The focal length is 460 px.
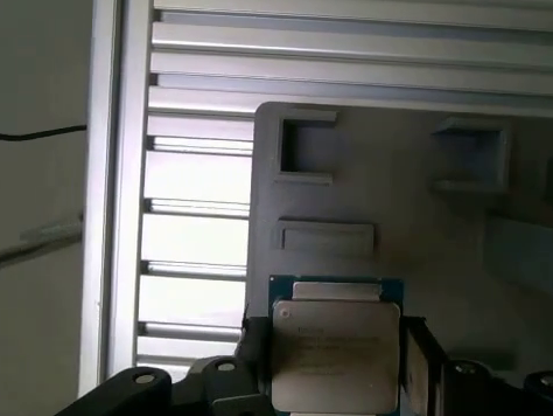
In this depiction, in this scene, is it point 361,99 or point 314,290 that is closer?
point 314,290

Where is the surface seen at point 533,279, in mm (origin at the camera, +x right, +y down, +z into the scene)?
(122, 34, 213)

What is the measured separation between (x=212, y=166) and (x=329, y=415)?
17.6cm

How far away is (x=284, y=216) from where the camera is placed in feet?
0.930

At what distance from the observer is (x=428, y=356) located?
0.427ft

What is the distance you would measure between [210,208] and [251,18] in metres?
0.122

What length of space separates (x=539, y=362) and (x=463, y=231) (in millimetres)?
96

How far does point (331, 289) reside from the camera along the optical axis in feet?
0.523

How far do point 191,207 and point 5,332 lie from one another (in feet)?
3.700

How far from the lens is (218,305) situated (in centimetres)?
29.9

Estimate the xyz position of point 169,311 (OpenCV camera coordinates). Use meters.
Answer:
(-0.068, 0.066, 0.301)

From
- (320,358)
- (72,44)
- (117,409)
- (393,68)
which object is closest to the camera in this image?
(117,409)

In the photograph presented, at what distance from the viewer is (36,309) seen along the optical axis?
1174 mm

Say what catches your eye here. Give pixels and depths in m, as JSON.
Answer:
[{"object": "cpu", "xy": [336, 339], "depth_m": 0.155}, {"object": "grey fixture plate", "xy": [414, 223], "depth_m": 0.280}]

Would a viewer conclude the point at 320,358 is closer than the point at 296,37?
Yes

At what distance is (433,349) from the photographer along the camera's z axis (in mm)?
135

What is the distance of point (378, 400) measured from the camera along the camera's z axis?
0.155 m

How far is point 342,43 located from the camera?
28.2cm
